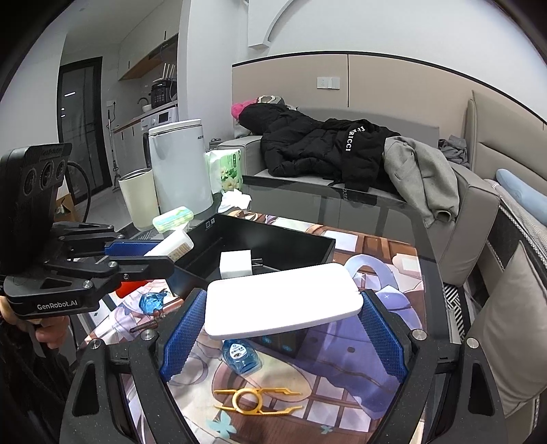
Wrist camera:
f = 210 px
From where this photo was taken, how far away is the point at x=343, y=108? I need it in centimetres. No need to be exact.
About 122 cm.

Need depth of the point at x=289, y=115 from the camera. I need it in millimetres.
About 1084 mm.

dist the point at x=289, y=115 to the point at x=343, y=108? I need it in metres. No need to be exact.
About 0.45 m.

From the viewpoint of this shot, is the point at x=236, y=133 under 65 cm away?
Nope.

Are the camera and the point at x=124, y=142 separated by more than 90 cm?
Yep.

